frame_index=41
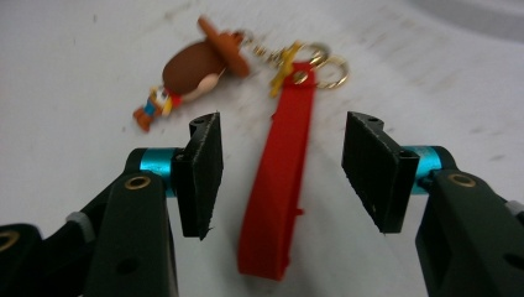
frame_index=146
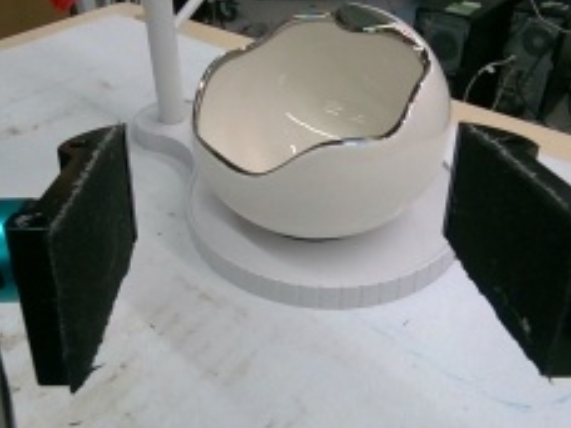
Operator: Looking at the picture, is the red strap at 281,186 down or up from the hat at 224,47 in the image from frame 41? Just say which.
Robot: down
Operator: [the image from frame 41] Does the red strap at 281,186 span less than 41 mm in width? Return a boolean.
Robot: true
